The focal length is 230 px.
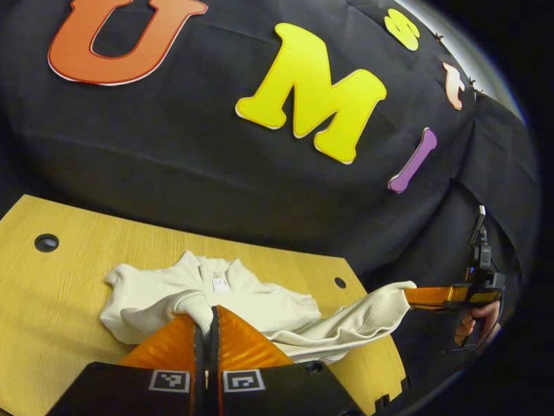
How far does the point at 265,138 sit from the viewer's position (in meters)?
0.46

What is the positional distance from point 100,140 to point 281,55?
1.337 ft

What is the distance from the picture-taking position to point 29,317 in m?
0.14

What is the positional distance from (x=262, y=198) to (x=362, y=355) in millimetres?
522

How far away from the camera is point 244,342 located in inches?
3.79

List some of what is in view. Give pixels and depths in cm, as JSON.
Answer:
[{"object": "cream sweatshirt", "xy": [248, 300], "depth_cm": 42.5}]

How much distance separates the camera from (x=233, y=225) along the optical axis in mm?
576

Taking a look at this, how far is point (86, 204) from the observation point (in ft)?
1.28

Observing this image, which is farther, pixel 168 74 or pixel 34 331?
pixel 168 74

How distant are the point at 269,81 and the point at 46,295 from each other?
592mm

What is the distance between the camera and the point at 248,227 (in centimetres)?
59.9

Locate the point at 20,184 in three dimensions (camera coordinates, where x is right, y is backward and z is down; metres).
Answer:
(-0.595, -0.277, -0.079)

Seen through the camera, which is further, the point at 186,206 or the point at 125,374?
the point at 186,206

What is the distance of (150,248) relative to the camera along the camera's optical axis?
420mm

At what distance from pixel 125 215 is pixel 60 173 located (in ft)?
0.65

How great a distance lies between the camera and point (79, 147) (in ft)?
1.02

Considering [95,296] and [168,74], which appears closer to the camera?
[95,296]

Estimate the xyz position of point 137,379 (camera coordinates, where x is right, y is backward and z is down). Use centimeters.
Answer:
(-4.2, -4.7, 6.9)
